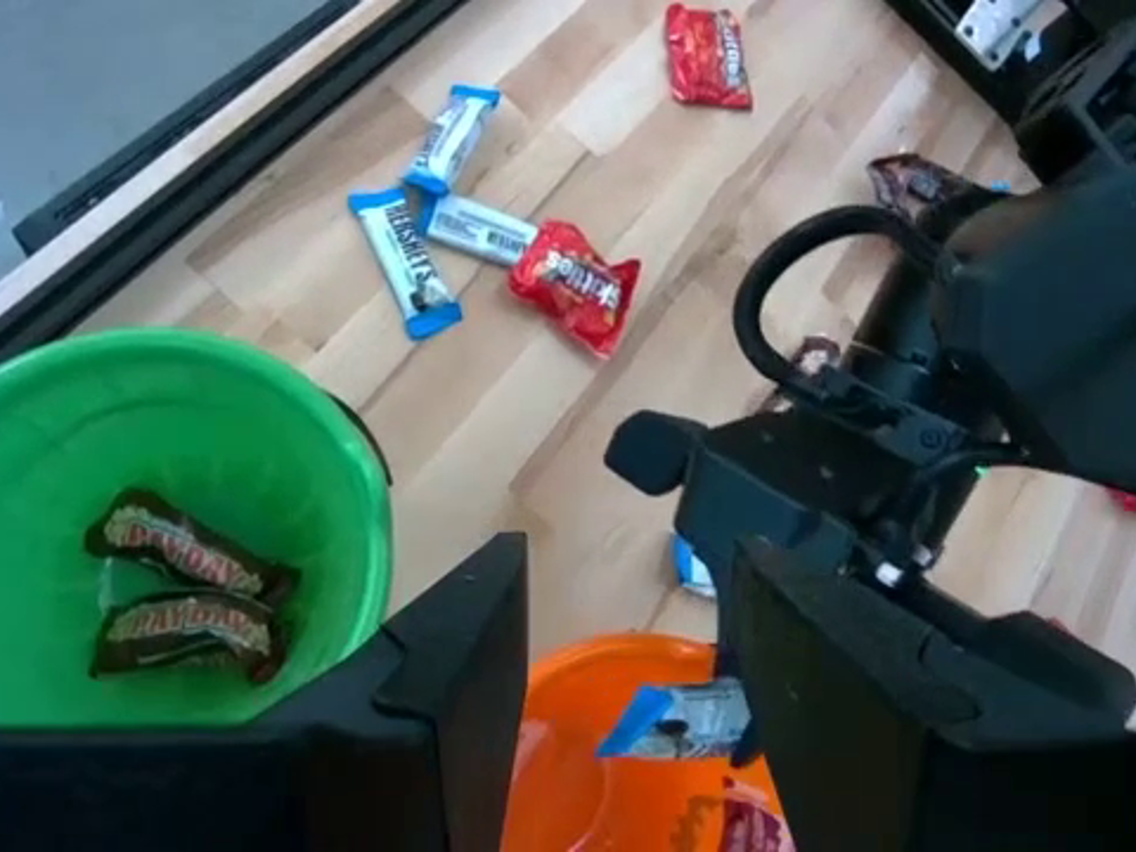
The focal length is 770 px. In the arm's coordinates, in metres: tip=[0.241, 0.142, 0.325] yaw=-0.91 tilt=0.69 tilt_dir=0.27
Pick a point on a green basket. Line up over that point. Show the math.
Green basket: pixel (164, 410)
Going straight down, the gripper lands at: (401, 633)
Gap right in the picture ~ -0.113 m
Gap up in the picture ~ 0.089 m
Picture right, in the arm's axes = (cos(yaw), sin(yaw)) = (cos(-0.91), sin(-0.91)) = (0.614, -0.790)
Picture up, in the arm's axes = (-sin(yaw), cos(yaw)) = (0.790, 0.614)
Move = gap right * picture right + gap up * picture up = -0.113 * (0.614, -0.790) + 0.089 * (0.790, 0.614) = (0.001, 0.144) m
New position = tip + move = (0.241, 0.142) + (0.001, 0.144) = (0.242, 0.286) m
Length of the move = sqrt(0.001**2 + 0.144**2) = 0.144 m
Already lined up (within 0.02 m)? 0.144 >= 0.02, so no
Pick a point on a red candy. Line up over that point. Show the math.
Red candy: pixel (564, 280)
Going straight down, the gripper lands at: (401, 633)
Gap right in the picture ~ 0.086 m
Gap up in the picture ~ 0.212 m
Picture right, in the arm's axes = (cos(yaw), sin(yaw)) = (cos(-0.91), sin(-0.91)) = (0.614, -0.790)
Picture up, in the arm's axes = (-sin(yaw), cos(yaw)) = (0.790, 0.614)
Move = gap right * picture right + gap up * picture up = 0.086 * (0.614, -0.790) + 0.212 * (0.790, 0.614) = (0.220, 0.062) m
New position = tip + move = (0.241, 0.142) + (0.220, 0.062) = (0.461, 0.204) m
Length of the move = sqrt(0.220**2 + 0.062**2) = 0.229 m
Already lined up (within 0.02 m)? 0.229 >= 0.02, so no
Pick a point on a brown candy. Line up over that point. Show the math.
Brown candy: pixel (147, 533)
Going straight down, the gripper lands at: (401, 633)
Gap right in the picture ~ -0.124 m
Gap up in the picture ~ 0.044 m
Picture right, in the arm's axes = (cos(yaw), sin(yaw)) = (cos(-0.91), sin(-0.91)) = (0.614, -0.790)
Picture up, in the arm's axes = (-sin(yaw), cos(yaw)) = (0.790, 0.614)
Move = gap right * picture right + gap up * picture up = -0.124 * (0.614, -0.790) + 0.044 * (0.790, 0.614) = (-0.041, 0.125) m
New position = tip + move = (0.241, 0.142) + (-0.041, 0.125) = (0.200, 0.267) m
Length of the move = sqrt((-0.041)**2 + 0.125**2) = 0.132 m
Already lined up (within 0.02 m)? 0.132 >= 0.02, so no
